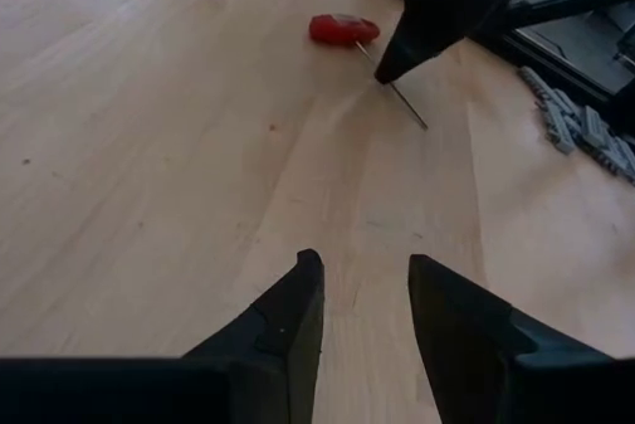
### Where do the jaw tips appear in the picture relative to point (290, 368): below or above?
above

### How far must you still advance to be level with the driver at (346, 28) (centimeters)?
approx. 26 cm

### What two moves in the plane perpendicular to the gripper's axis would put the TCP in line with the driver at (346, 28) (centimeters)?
1 cm right and 7 cm up

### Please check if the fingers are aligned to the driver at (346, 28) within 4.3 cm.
no

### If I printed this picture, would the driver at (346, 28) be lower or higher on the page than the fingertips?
higher

